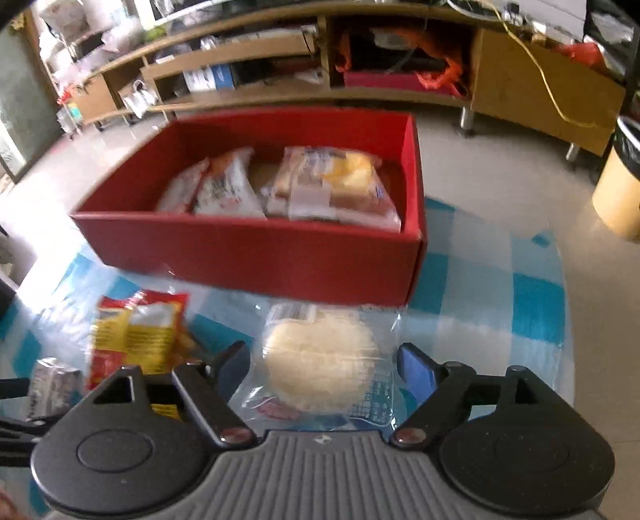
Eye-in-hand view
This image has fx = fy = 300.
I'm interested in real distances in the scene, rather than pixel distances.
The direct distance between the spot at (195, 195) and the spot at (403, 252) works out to 20.6 centimeters.
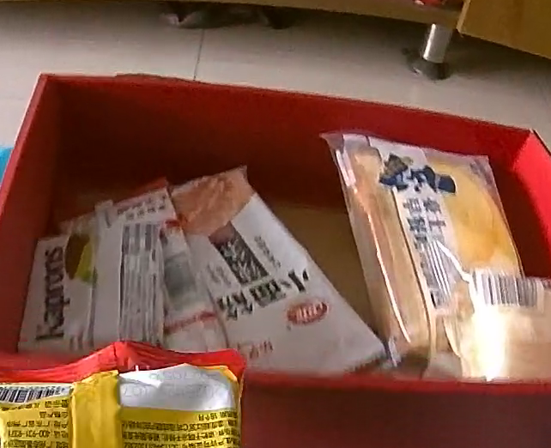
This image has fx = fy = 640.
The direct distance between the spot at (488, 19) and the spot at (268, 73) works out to 32.5 centimeters.
